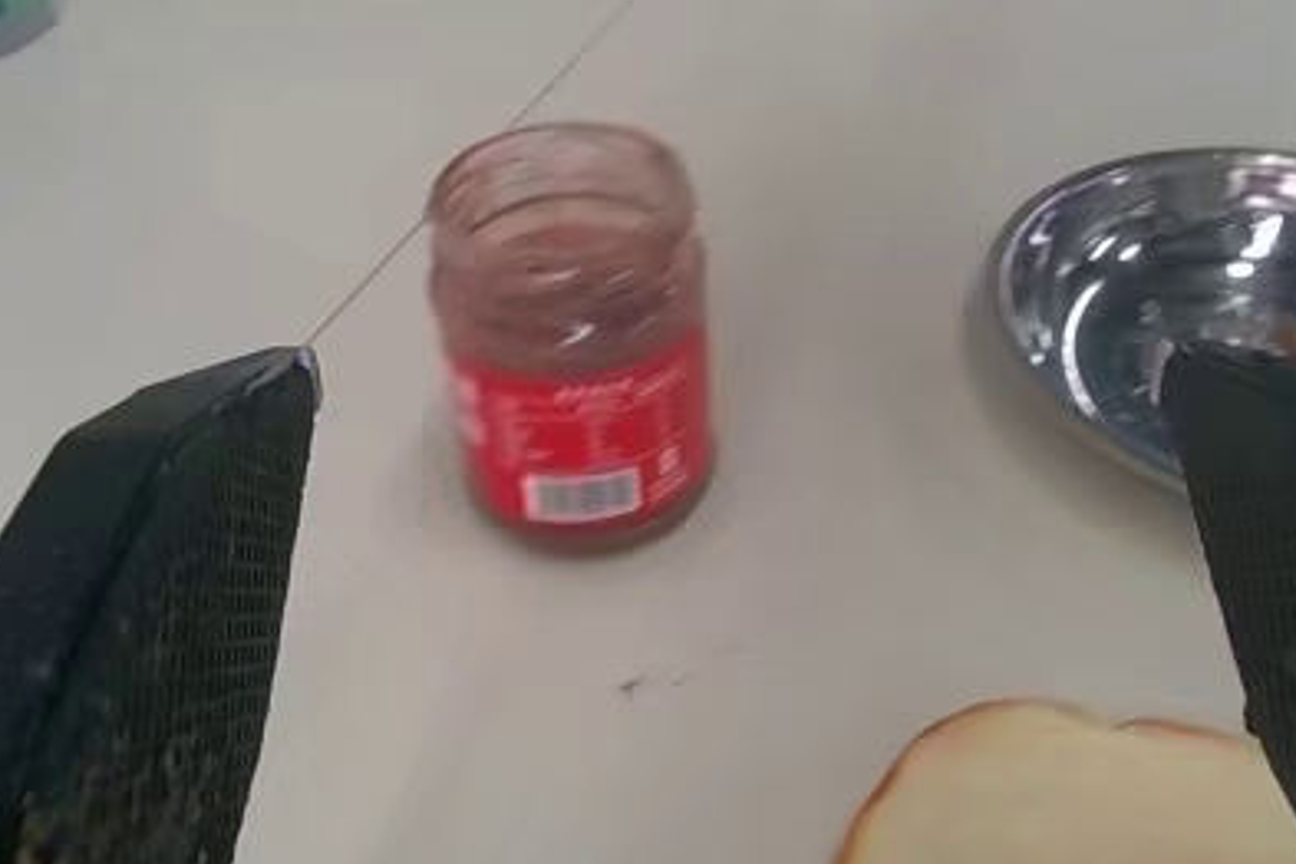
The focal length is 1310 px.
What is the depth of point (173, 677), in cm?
7.0
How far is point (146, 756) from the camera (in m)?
0.066
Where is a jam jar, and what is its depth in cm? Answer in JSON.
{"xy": [591, 380], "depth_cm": 25.4}
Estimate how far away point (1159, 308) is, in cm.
32.6
